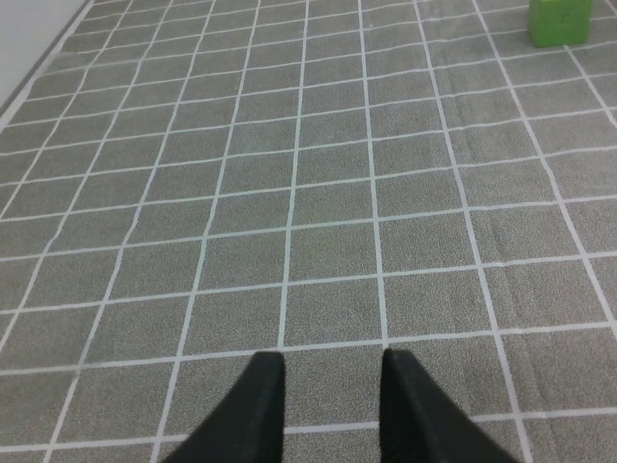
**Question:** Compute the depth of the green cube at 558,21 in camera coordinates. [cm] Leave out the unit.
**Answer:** 42.1

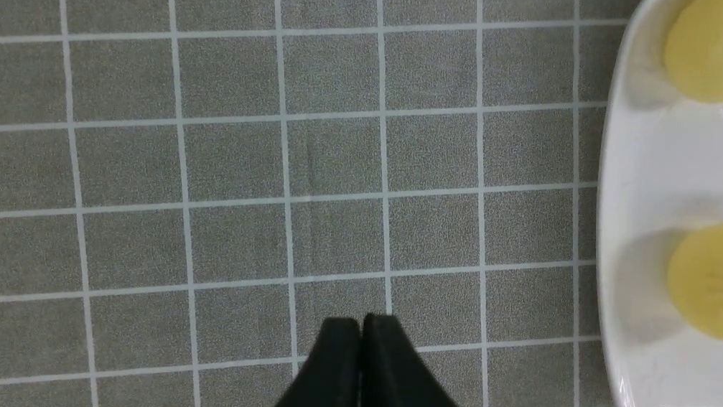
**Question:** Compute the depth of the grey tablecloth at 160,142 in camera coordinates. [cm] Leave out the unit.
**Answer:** 30.2

